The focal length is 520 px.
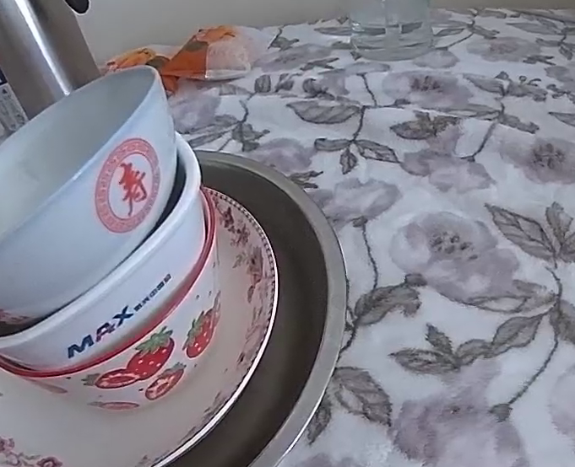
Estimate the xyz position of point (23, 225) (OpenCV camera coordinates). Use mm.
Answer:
(-68, -5, 122)

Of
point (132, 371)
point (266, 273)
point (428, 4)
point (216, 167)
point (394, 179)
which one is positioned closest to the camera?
point (132, 371)

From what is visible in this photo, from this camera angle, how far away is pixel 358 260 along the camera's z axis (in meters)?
0.298

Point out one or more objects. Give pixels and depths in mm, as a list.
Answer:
- steel thermos jug (13, 11): 436 mm
- white bowl (123, 322): 160 mm
- pink-flowered plate (13, 441): 211 mm
- grey metal plate (308, 290): 219 mm
- red emblem (127, 185): 141 mm
- strawberry bowl (165, 365): 190 mm

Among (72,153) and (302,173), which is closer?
(72,153)

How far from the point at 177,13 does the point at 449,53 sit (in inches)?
13.32

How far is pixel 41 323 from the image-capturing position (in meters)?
0.144

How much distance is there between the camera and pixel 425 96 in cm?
41.1

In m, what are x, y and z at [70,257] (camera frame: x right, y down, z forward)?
(-0.060, 0.005, 0.136)

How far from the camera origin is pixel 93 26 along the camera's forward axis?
612 mm

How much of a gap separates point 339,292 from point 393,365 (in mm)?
61

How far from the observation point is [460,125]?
1.175 ft

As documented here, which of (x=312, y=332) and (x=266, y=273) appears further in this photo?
(x=266, y=273)

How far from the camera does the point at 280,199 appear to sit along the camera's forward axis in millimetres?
259

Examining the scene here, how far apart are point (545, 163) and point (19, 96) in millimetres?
487

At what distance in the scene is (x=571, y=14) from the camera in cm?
51.1

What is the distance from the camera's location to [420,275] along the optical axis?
28.1cm

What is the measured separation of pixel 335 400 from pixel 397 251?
0.100 m
